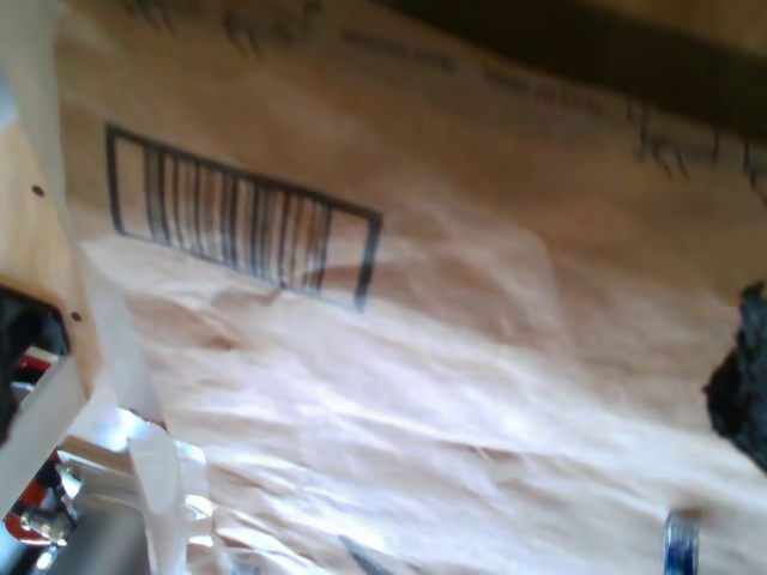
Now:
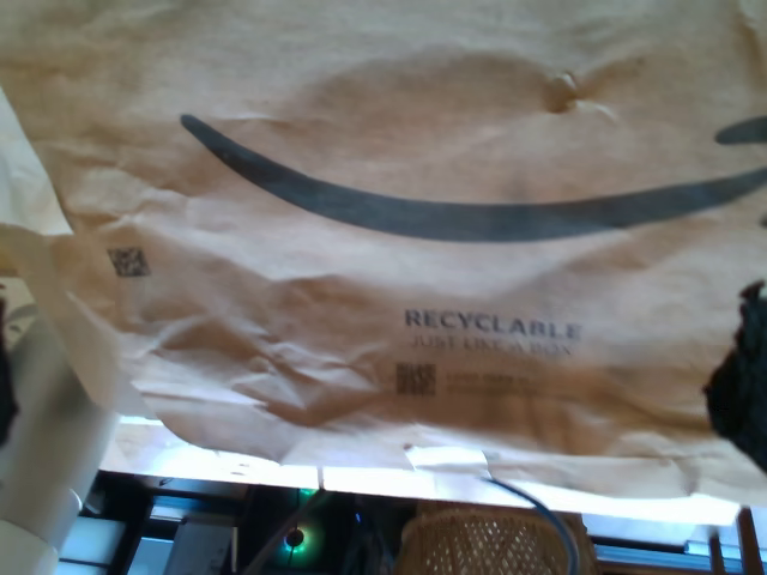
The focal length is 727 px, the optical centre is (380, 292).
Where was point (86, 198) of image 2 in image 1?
[235, 536]
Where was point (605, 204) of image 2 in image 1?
out of view
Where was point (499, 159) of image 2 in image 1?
out of view
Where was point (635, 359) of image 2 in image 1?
out of view
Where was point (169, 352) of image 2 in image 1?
out of view
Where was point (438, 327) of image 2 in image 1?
out of view
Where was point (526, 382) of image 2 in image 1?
out of view
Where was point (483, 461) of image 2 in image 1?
out of view
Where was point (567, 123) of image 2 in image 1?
out of view
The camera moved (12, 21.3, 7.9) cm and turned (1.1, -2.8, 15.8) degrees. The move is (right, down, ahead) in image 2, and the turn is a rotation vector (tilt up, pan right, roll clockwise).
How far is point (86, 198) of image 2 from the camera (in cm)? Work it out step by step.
Same point in image 1: (235, 536)
Lens distortion: small
Without the rotation = (235, 536) rotated by (-1.1, 2.8, -15.8) degrees = (344, 575)
Shift in y = 575 - 198 = 377 px
Pixels from centre = 575 - 292 = 283 px
Depth = (focal length * move down - pixels from centre * move ahead) / shift = (727 * 21.3 - 283 * 7.9) / 377 = (15485.1 - 2235.7) / 377 = 13249.4 / 377 = 35.1 cm
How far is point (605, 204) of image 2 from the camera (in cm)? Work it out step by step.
Same point in image 1: out of view, so can't triangulate
Depth by eye ≈ 31.3 cm
